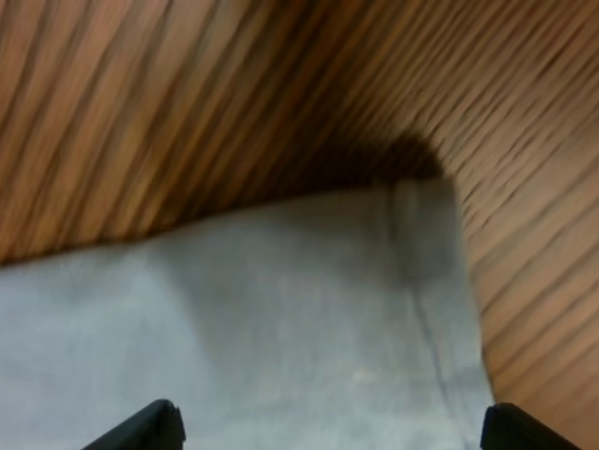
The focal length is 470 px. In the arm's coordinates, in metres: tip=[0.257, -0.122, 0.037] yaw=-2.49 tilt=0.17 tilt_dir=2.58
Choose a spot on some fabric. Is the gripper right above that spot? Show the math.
Fabric: at (283, 317)
Going straight down, the gripper lands at: (322, 290)
Gap right in the image ~ -0.012 m
Gap up in the image ~ -0.009 m
Image right, in the arm's axes = (cos(yaw), sin(yaw)) = (cos(-2.49), sin(-2.49)) = (-0.795, -0.606)
Image up, in the arm's axes = (-sin(yaw), cos(yaw)) = (0.606, -0.795)
Move = gap right * image right + gap up * image up = -0.012 * (-0.795, -0.606) + (-0.009) * (0.606, -0.795) = (0.004, 0.014) m
Target = tip + move = (0.257, -0.122) + (0.004, 0.014) = (0.261, -0.108) m
Length of the move = sqrt(0.004**2 + 0.014**2) = 0.015 m
Lined up (within 0.02 m)? 0.015 < 0.02, so yes
